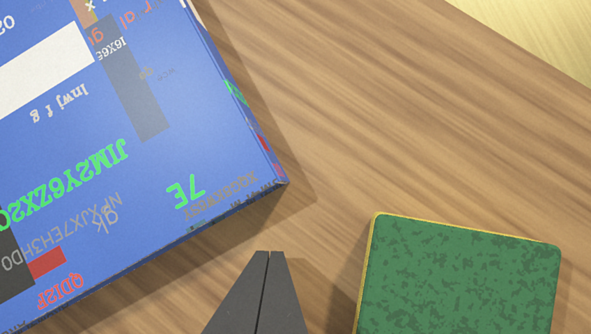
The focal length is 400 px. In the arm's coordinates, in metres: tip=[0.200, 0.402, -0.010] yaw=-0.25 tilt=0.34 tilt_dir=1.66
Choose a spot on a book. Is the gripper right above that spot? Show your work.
Book: pixel (113, 145)
Where the gripper would land: (274, 260)
Error right in the picture: about -0.056 m
Error up in the picture: about 0.043 m
Picture right, in the arm's axes = (cos(yaw), sin(yaw)) = (cos(-0.25), sin(-0.25)) = (0.969, -0.247)
Picture up, in the arm's axes = (-sin(yaw), cos(yaw)) = (0.247, 0.969)
Move = error right * picture right + error up * picture up = -0.056 * (0.969, -0.247) + 0.043 * (0.247, 0.969) = (-0.044, 0.055) m
Target = tip + move = (0.200, 0.402) + (-0.044, 0.055) = (0.156, 0.457) m
Length of the move = sqrt((-0.044)^2 + 0.055^2) = 0.070 m
Lined up (within 0.02 m)? 0.070 >= 0.02, so no
